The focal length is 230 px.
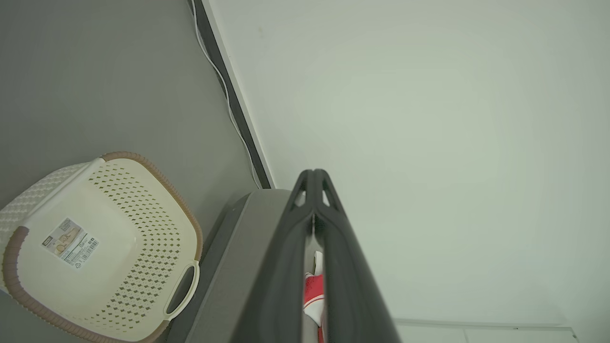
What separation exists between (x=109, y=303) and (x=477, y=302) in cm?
179.1

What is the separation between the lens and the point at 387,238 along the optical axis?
3.743 ft

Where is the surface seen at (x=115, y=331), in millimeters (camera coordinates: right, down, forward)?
(-300, 262, 345)

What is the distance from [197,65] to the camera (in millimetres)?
710

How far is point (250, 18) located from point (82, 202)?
0.629 metres

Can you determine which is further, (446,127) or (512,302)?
(512,302)

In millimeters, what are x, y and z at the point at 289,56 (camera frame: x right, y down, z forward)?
(-46, -349, 729)

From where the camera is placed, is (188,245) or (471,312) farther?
(471,312)

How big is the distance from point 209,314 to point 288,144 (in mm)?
621

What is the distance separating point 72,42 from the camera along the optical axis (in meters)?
0.388

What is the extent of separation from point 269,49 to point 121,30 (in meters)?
0.386

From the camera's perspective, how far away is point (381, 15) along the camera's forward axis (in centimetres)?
61.8

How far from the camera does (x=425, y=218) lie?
1.011 m

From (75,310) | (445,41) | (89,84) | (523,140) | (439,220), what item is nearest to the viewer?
(75,310)

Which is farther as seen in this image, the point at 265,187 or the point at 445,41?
the point at 265,187

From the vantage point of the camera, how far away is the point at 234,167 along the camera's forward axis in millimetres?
891

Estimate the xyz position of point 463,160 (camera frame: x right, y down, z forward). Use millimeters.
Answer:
(570, -19, 813)

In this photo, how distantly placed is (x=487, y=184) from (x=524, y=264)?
24.05 inches

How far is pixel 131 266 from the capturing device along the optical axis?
473 millimetres

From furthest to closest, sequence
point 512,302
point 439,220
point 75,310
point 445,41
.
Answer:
point 512,302
point 439,220
point 445,41
point 75,310

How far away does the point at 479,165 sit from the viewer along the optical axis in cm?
80.7

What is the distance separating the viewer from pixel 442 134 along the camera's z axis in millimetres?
774

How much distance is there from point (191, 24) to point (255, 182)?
638mm
